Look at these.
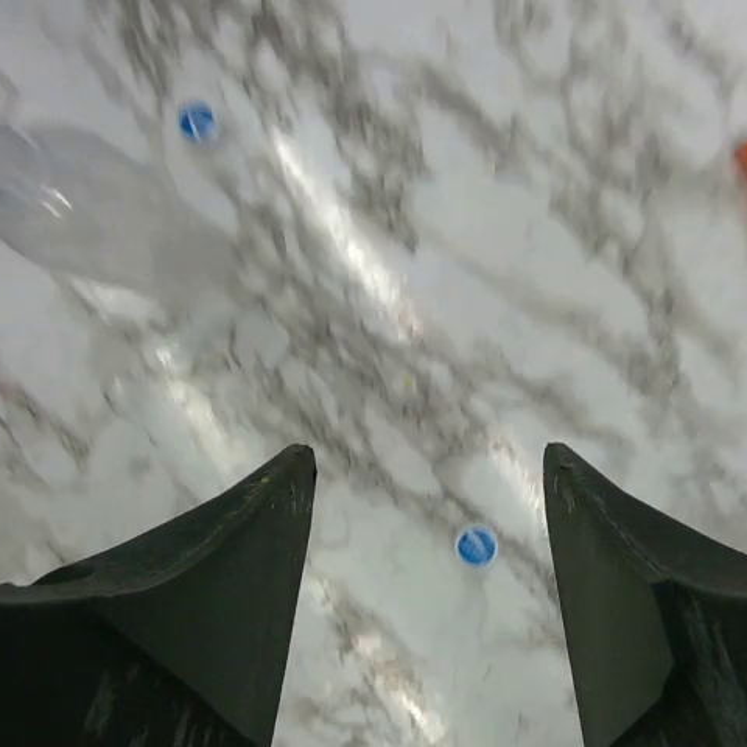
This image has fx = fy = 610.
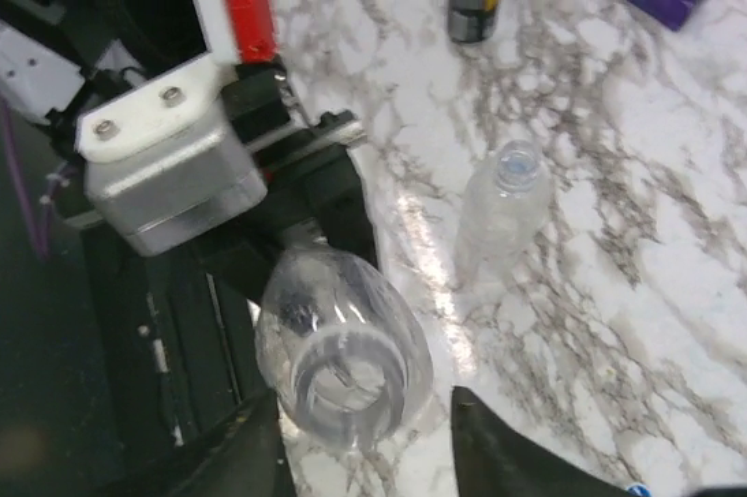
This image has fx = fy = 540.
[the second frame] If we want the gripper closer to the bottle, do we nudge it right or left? Right.
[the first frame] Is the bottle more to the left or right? Left.
